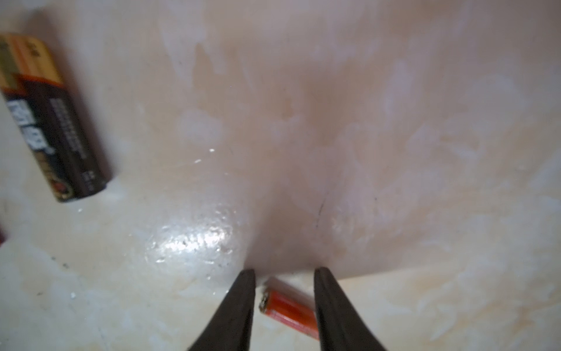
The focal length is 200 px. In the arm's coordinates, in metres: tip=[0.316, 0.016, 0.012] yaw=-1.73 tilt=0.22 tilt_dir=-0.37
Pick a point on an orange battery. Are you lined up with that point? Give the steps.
Orange battery: at (288, 310)
Spot straight below the gripper: (283, 279)
Gap right in the image ~ 0.002 m
Gap up in the image ~ -0.013 m
Image right, in the arm's axes = (cos(yaw), sin(yaw)) = (cos(-1.73), sin(-1.73)) = (-0.159, -0.987)
Image up, in the arm's axes = (-sin(yaw), cos(yaw)) = (0.987, -0.159)
Move = gap right * image right + gap up * image up = 0.002 * (-0.159, -0.987) + (-0.013) * (0.987, -0.159) = (-0.013, 0.000) m
New position = tip + move = (0.316, 0.016) + (-0.013, 0.000) = (0.303, 0.016) m
Length of the move = sqrt((-0.013)**2 + 0.000**2) = 0.013 m
Lined up (within 0.02 m)? 0.013 < 0.02, so yes
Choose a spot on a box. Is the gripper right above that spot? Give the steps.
Box: at (51, 121)
Spot straight below the gripper: (283, 279)
Gap right in the image ~ -0.077 m
Gap up in the image ~ 0.073 m
Image right, in the arm's axes = (cos(yaw), sin(yaw)) = (cos(-1.73), sin(-1.73)) = (-0.159, -0.987)
Image up, in the arm's axes = (-sin(yaw), cos(yaw)) = (0.987, -0.159)
Move = gap right * image right + gap up * image up = -0.077 * (-0.159, -0.987) + 0.073 * (0.987, -0.159) = (0.084, 0.064) m
New position = tip + move = (0.316, 0.016) + (0.084, 0.064) = (0.400, 0.080) m
Length of the move = sqrt(0.084**2 + 0.064**2) = 0.106 m
Lined up (within 0.02 m)? 0.106 >= 0.02, so no
